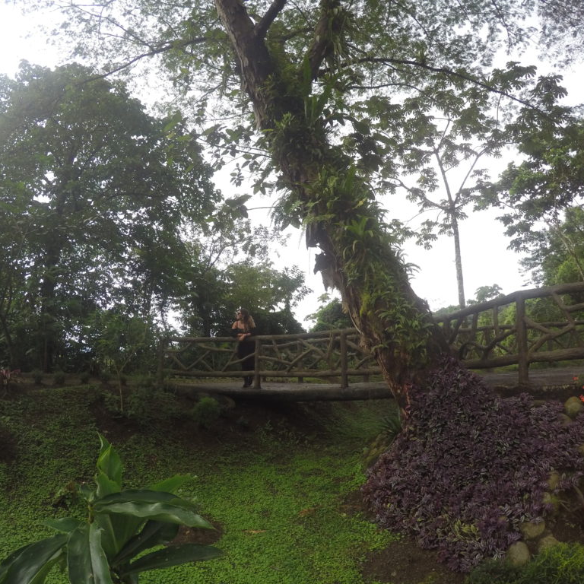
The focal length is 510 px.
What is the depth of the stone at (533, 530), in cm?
364.0
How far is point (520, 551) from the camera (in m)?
3.541
